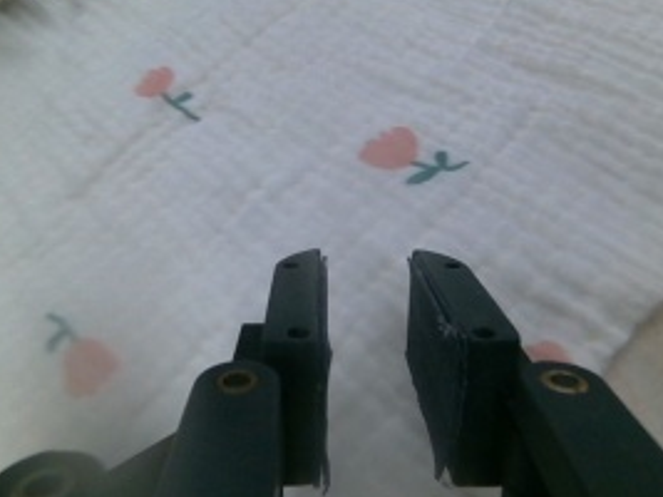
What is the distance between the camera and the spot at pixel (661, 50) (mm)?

Approximately 162 millimetres.

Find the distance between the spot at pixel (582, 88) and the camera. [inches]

Roughly 6.3 inches from the viewpoint.

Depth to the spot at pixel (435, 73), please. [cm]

It's about 17.3 centimetres away.

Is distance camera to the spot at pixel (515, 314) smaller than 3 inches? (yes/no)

no

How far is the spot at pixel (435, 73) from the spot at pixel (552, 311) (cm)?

8.6 centimetres

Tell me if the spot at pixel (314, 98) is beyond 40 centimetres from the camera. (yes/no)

no

